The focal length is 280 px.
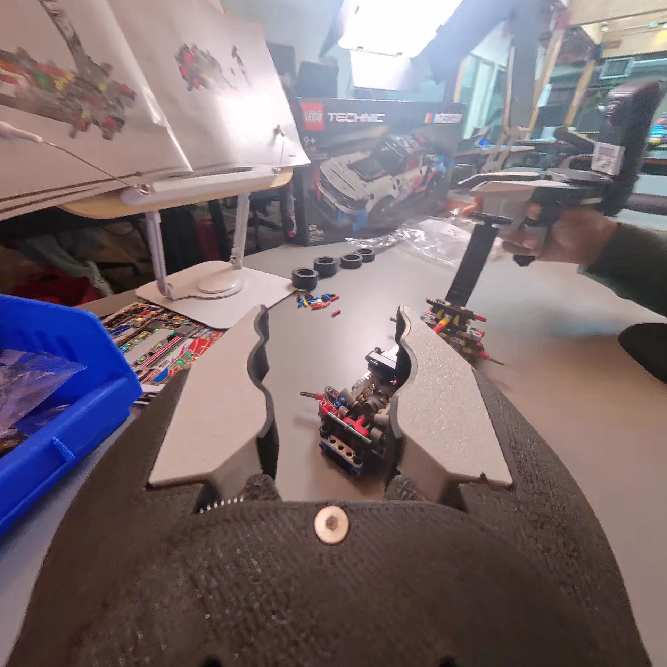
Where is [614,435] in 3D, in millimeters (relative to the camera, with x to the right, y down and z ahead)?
(240, 87, 239)

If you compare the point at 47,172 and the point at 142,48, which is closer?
the point at 47,172

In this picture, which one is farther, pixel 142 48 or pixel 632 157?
pixel 632 157

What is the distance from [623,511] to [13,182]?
0.515 metres

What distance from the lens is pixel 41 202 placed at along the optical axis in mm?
234

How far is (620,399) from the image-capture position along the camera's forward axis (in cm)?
27.1

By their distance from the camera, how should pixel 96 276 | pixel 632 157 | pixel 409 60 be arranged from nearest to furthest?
1. pixel 632 157
2. pixel 409 60
3. pixel 96 276

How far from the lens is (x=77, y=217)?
121.5 cm

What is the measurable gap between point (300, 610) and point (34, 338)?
0.315 meters

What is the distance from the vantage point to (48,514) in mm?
189

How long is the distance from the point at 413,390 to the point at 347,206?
0.612m

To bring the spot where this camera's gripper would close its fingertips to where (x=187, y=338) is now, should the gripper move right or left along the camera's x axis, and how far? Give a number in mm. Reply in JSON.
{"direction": "left", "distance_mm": 182}

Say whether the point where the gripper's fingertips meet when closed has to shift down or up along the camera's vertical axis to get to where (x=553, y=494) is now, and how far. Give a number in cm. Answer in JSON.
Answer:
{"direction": "down", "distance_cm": 4.8}

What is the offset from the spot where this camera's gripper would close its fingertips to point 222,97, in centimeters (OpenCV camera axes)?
(-13.8, -28.0, 19.6)

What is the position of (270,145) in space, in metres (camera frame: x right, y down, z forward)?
(-0.093, -0.279, 0.414)

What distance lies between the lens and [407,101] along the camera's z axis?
557 millimetres

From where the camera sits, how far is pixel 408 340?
10.6 cm

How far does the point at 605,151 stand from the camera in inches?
12.54

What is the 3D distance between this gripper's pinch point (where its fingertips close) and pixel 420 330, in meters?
0.055

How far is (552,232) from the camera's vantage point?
355 millimetres

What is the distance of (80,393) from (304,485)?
0.216m

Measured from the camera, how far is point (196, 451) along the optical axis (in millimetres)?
67

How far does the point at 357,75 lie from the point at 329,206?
9.89 inches

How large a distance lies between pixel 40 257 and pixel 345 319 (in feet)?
6.368

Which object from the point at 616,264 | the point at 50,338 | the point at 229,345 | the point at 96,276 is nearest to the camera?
the point at 229,345

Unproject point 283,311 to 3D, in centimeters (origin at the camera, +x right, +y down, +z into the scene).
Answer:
(-7.2, -3.2, 40.5)

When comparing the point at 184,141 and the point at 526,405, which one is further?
the point at 184,141
